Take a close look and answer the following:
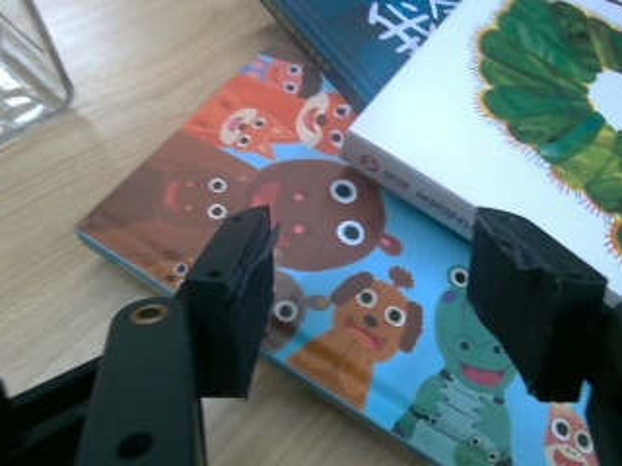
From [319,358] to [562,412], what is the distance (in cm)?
7.2

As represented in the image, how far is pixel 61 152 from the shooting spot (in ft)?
0.533

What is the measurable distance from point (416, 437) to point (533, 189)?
0.078m

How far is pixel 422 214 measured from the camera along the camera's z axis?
5.63 inches

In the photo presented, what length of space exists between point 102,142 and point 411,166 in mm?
120

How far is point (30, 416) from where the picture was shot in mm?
63

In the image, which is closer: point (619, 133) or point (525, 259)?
point (525, 259)

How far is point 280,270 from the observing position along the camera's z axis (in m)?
0.128

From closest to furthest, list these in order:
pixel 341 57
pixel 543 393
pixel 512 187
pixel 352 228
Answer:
pixel 543 393 < pixel 512 187 < pixel 352 228 < pixel 341 57

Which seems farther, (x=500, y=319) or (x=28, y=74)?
(x=28, y=74)

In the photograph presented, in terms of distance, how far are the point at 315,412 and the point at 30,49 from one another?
0.609ft

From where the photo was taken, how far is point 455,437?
0.367 ft

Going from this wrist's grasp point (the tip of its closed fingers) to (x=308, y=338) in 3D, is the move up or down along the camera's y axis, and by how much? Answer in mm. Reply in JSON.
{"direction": "down", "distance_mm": 28}

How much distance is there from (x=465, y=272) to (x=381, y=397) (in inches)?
1.92

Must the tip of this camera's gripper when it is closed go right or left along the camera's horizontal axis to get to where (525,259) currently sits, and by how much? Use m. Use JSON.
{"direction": "right", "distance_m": 0.025}

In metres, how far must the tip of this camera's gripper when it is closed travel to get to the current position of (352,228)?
0.027

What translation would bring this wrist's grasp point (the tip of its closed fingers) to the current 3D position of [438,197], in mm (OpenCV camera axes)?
(23, -13, 15)

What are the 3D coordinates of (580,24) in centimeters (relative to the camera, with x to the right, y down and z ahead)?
(11.2, -8.7, 16.9)

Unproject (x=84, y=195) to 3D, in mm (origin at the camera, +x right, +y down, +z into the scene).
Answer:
(-82, -14, 156)

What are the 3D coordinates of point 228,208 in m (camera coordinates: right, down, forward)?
(-0.026, -0.008, 0.136)

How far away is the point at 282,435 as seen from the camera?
127 millimetres

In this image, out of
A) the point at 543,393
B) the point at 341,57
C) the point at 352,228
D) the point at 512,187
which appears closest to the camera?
the point at 543,393

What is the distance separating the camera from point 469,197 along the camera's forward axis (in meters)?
0.114

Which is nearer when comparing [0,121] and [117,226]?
[117,226]

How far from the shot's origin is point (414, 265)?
0.134m

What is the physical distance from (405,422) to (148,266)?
3.32 inches

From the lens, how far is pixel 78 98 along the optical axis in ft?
0.575
